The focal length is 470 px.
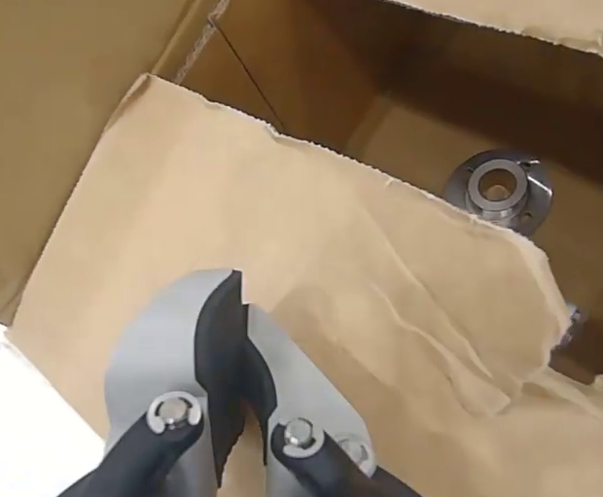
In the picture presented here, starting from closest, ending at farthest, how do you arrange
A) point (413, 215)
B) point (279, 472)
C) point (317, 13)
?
point (279, 472), point (413, 215), point (317, 13)

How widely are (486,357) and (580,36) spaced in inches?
3.64

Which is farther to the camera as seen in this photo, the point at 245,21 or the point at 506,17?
the point at 245,21

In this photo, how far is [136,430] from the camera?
80mm

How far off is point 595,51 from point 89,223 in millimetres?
169

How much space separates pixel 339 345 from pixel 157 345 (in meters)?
0.05

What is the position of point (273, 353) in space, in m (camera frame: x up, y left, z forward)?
(-0.025, 0.006, 0.110)

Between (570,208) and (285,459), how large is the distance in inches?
10.03

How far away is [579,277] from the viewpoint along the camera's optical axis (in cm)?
26.6

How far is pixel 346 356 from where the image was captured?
13.1 cm

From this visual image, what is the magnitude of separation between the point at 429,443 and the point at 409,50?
28.7 centimetres

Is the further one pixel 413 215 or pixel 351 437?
pixel 413 215

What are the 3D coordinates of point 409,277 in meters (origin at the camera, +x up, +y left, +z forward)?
(-0.008, -0.030, 0.132)

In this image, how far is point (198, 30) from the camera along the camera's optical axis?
0.639 feet

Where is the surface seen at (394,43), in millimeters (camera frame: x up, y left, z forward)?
(129, -58, 320)

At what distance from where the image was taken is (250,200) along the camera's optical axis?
0.513 feet

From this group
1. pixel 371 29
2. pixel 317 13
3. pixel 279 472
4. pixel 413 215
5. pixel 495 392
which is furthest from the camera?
pixel 371 29

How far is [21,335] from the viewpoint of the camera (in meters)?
0.17

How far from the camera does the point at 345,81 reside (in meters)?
0.29

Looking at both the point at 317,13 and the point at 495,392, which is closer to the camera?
the point at 495,392

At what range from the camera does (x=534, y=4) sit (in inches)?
5.86

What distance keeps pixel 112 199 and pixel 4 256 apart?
5.1 centimetres

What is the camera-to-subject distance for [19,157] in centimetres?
16.8
